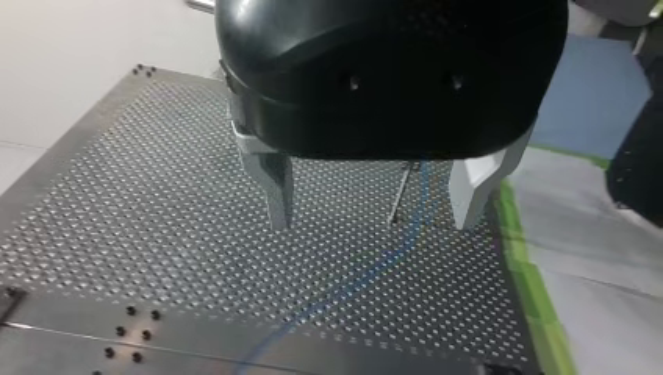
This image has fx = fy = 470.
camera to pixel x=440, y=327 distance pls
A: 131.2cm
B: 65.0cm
B: 65.0cm

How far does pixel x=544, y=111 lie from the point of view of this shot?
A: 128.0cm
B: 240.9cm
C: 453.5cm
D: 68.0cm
A: 128.0cm

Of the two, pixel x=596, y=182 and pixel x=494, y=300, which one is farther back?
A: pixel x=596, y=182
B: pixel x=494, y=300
A: pixel x=596, y=182

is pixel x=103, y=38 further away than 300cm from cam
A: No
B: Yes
A: No

